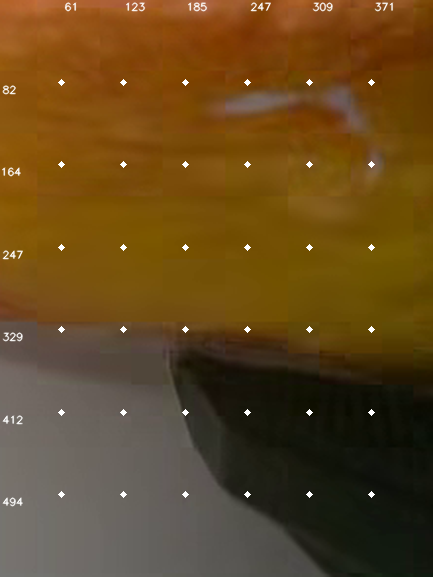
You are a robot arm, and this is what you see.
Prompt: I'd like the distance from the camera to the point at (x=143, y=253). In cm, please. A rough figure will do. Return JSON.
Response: {"result_cm": 6}

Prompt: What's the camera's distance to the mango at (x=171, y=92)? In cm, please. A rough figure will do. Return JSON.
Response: {"result_cm": 5}

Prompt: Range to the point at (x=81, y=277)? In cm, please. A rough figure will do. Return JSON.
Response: {"result_cm": 6}

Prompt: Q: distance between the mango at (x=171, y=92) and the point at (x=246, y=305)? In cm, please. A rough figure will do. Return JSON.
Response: {"result_cm": 2}

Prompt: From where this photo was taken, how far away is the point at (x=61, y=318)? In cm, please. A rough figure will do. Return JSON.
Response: {"result_cm": 7}

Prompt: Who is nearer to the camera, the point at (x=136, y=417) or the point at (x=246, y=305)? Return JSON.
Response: {"result": "point at (x=246, y=305)"}

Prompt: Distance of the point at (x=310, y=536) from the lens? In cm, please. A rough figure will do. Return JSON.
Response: {"result_cm": 7}

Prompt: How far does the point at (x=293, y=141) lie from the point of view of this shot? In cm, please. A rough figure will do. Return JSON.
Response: {"result_cm": 6}

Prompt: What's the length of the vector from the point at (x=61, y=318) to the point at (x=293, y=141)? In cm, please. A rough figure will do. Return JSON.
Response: {"result_cm": 3}

